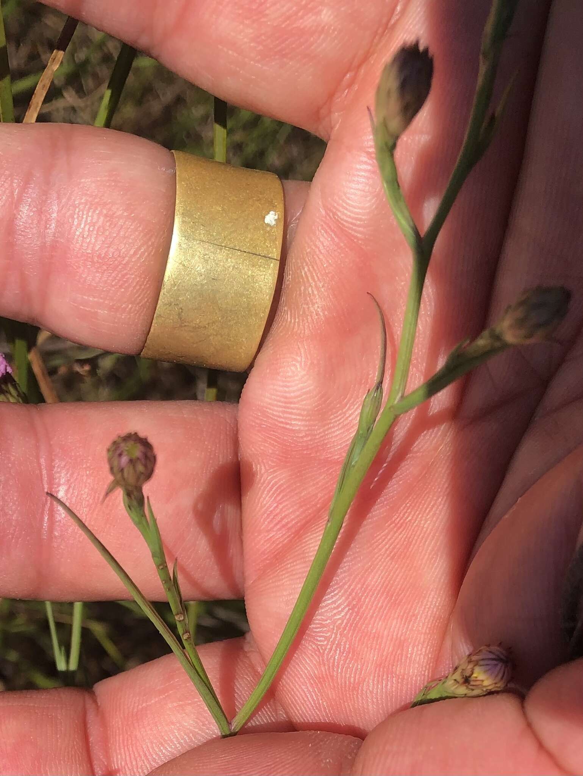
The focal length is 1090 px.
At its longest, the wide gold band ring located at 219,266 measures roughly 1.0 inches.
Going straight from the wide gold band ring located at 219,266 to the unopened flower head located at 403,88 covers 1.8 inches.
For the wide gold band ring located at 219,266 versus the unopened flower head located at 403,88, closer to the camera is the unopened flower head.
